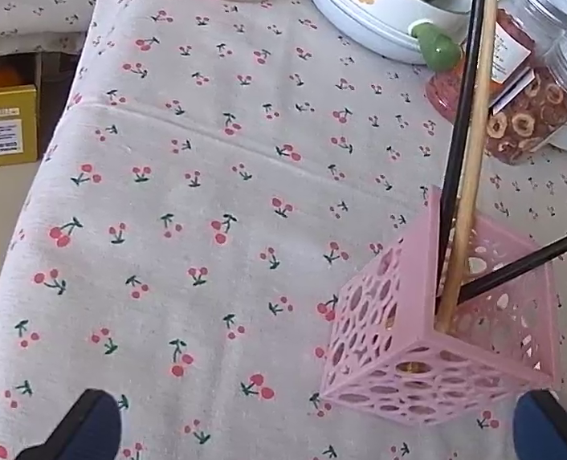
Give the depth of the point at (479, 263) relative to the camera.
Around 23.5 cm

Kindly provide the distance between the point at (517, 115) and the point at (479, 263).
Around 21.7 cm

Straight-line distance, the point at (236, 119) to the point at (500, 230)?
Around 18.0 cm

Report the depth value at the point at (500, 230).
Around 21.6 cm

